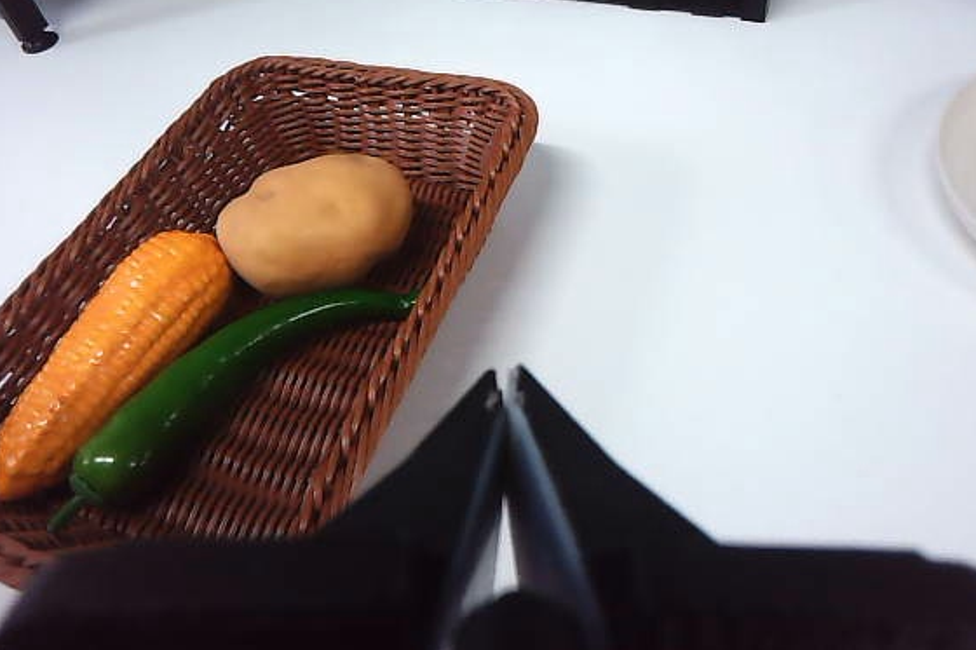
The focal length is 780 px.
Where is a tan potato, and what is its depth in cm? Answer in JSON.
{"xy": [314, 223], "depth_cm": 35.5}
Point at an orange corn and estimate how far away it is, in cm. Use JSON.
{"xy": [110, 361], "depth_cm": 33.2}
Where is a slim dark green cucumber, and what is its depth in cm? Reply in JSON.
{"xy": [222, 382], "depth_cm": 33.7}
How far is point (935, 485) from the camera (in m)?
0.31
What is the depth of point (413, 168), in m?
0.45
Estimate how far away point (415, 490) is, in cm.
8.8
